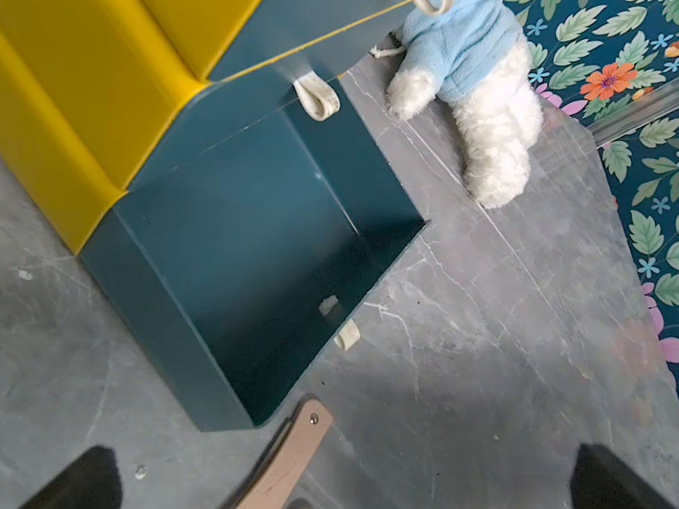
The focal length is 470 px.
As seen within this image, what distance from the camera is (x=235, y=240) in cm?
30.5

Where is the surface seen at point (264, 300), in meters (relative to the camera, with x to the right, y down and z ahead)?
(-0.047, 0.026, 0.306)

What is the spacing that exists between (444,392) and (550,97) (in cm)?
62.8

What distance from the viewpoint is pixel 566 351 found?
1.760 feet

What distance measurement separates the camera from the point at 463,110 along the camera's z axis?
478 millimetres

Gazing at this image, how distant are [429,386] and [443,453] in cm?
4.5

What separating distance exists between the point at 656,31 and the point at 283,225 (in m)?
0.70

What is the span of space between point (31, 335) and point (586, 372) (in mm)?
544

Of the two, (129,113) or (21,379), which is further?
(21,379)

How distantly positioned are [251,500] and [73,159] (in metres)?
0.18

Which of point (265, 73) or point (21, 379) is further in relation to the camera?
point (21, 379)

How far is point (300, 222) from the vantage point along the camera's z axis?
344mm

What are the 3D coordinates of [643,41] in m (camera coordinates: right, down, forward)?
(0.481, -0.316, 0.694)

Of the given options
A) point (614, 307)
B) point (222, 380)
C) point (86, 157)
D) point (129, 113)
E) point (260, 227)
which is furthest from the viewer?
point (614, 307)

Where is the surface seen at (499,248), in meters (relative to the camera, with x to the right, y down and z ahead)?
(0.177, -0.008, 0.516)

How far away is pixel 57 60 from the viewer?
0.529 feet

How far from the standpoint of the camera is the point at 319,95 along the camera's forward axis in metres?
0.22

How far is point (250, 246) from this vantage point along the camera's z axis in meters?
0.31

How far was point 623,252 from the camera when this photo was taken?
75.2cm

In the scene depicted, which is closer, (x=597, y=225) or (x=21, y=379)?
(x=21, y=379)

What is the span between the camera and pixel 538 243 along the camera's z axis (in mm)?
577

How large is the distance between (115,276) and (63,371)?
0.05m

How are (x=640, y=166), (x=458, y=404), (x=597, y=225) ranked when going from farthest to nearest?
(x=640, y=166) → (x=597, y=225) → (x=458, y=404)
